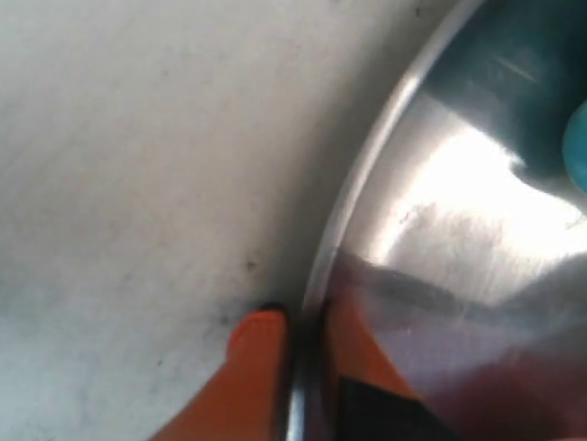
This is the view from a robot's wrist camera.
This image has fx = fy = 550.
what is distance of point 11,201 to the camera
I need it in mm. Reply in plain English. Answer: About 93 millimeters from the camera.
what depth is point 455,378 at
I need it in mm. Reply in plain English. Answer: Its depth is about 123 millimeters.
point 96,72 vs point 415,332, which is further away
Reply in plain English. Answer: My answer is point 415,332.
Tell me the distance from the viewpoint to point 184,239. I need it in mm. Reply in plain English. Answer: Looks like 105 millimeters.
Can you measure point 11,201 to point 184,239 (mm)? Reply in plain English. Answer: roughly 29 millimeters
66 millimeters — is point 473,231 closer than that to the camera? Answer: Nope
